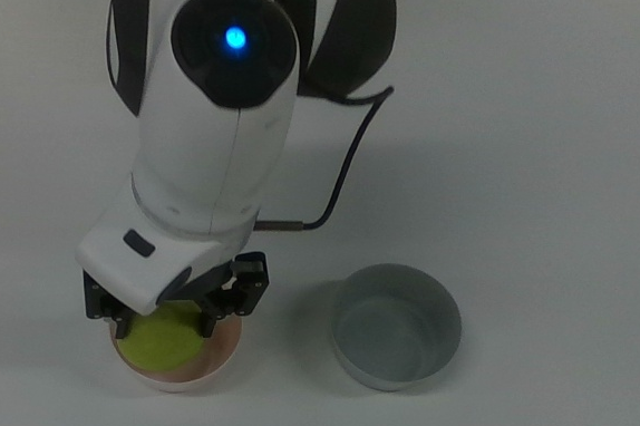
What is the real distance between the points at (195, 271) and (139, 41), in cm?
14.9
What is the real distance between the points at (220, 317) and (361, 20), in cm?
28.1
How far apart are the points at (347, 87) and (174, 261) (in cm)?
15.8
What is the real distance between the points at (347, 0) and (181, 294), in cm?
22.7
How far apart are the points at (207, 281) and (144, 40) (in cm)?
18.5
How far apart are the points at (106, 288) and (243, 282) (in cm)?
16.4
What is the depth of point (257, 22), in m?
0.525
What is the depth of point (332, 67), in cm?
61.4
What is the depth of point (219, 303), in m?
0.787
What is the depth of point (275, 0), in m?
0.586
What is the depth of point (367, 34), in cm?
60.1
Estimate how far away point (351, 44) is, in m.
0.603
